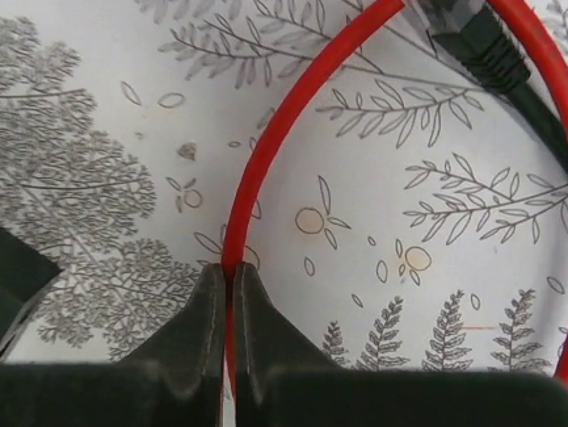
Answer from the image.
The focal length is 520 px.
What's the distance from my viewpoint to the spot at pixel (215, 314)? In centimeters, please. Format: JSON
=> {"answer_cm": 10.2}
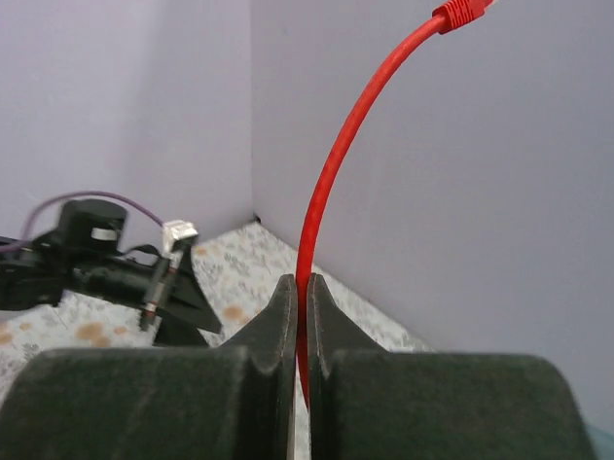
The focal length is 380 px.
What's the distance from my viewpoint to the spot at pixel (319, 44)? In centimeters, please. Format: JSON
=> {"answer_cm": 72.8}
